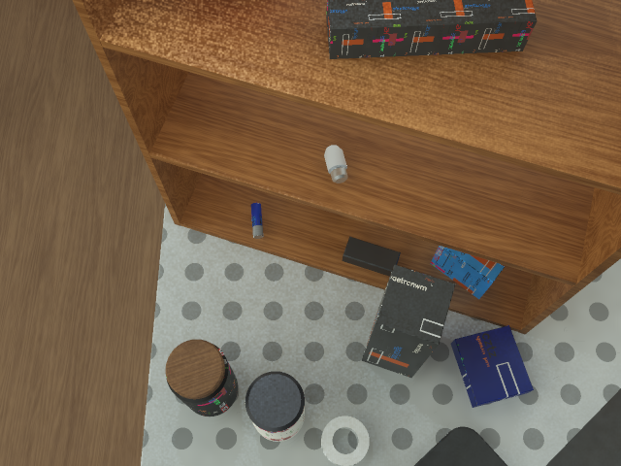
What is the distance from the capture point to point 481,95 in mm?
551

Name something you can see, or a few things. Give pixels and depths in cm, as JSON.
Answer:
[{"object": "box", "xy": [467, 270], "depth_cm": 85.0}]

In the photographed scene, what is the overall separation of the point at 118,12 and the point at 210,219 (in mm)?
397

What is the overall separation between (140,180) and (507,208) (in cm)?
149.9

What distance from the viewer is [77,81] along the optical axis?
216.4cm

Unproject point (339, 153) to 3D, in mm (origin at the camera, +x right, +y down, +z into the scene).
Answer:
(32, -87, 730)

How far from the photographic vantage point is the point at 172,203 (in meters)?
0.878

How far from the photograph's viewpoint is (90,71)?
7.149 ft

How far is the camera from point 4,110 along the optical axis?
2.119 meters

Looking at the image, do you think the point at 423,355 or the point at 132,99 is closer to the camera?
the point at 132,99

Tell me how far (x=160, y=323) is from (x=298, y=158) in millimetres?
310

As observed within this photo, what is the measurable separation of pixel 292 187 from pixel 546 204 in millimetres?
282

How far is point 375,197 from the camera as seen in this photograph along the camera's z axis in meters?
0.733

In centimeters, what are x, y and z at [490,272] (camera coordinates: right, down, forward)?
(22.6, 4.9, 83.2)

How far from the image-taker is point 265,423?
0.721m

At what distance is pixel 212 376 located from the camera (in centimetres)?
71.8

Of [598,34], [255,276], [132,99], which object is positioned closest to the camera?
[598,34]

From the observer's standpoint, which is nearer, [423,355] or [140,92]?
[140,92]
